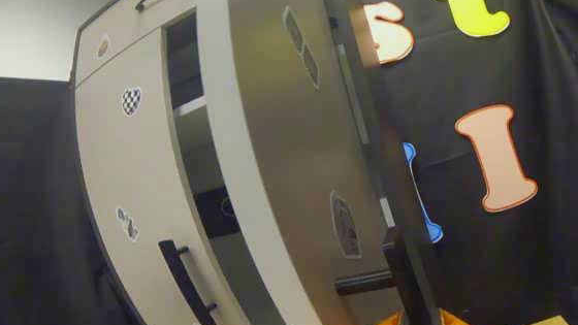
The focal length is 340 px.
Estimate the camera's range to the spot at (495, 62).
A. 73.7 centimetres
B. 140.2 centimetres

A

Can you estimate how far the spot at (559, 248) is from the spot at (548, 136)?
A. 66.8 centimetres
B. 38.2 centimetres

B

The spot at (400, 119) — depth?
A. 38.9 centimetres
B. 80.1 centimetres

B

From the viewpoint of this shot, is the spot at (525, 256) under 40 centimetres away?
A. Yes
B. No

B

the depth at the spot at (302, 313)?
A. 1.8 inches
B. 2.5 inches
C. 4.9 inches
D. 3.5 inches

C

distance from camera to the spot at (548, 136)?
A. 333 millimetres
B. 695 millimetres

B

